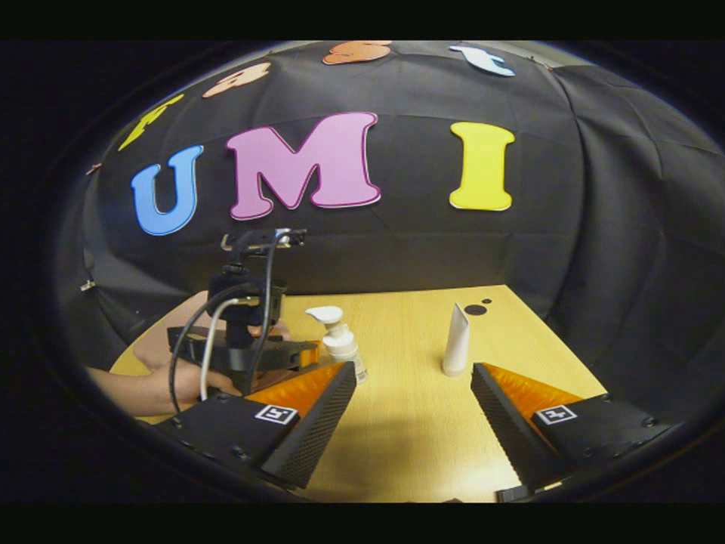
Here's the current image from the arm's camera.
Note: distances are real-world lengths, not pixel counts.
line length pixel [486, 291] to pixel [384, 140] ... 0.516 m
pixel [486, 137] ↔ pixel [547, 173] distance ... 0.209 m
range to pixel [547, 173] ... 0.452 m
depth at pixel [411, 255] ... 0.586 m
shallower of pixel [333, 279] and pixel [350, 327] ... pixel [350, 327]
pixel [486, 291] minus pixel [486, 137] depth ... 0.174 m
spatial distance pixel [350, 327] to pixel [333, 279] ... 0.171 m
